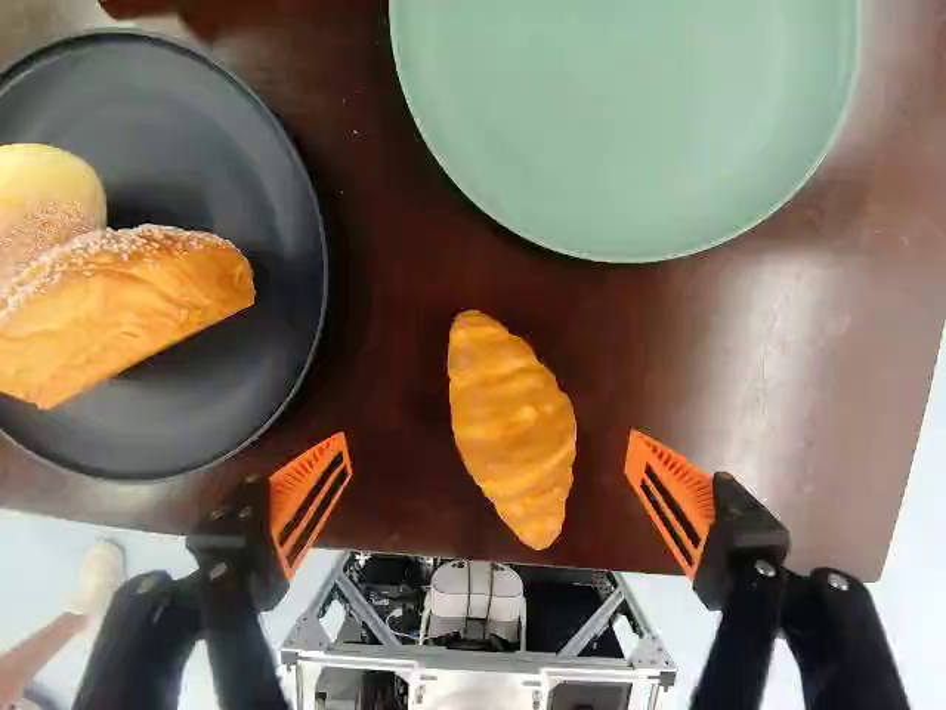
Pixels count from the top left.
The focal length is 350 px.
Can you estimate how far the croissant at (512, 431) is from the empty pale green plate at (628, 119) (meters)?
Roughly 0.190 m.
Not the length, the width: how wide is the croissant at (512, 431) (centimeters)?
Close to 6.6 cm.
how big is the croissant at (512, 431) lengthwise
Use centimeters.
It's 12.3 cm long.
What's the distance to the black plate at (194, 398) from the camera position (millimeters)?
Roughly 218 mm.
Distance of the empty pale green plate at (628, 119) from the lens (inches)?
I'd say 7.9 in.
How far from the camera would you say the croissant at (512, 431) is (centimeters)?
The depth is 18.0 cm.
